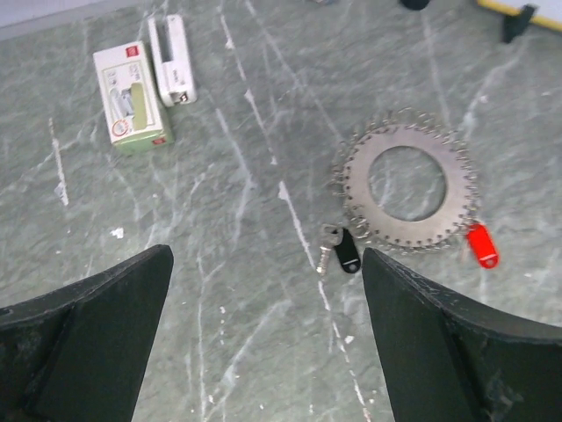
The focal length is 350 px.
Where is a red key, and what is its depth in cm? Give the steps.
Pixel: (479, 237)
Endpoints: (472, 225), (493, 266)
Size in the image = sqrt((493 - 472)**2 + (266 - 225)**2) = 46 px
Actual size ~ 4.7 cm
Depth = focal length * actual size / size in the image = 350 * 4.7 / 46 = 35.8 cm
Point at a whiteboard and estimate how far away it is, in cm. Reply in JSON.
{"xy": [547, 17], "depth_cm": 39.3}
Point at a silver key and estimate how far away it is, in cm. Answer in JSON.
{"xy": [330, 239], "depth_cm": 36.0}
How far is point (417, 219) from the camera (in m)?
0.37
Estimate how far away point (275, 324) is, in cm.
34.1
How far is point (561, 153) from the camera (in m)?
0.39
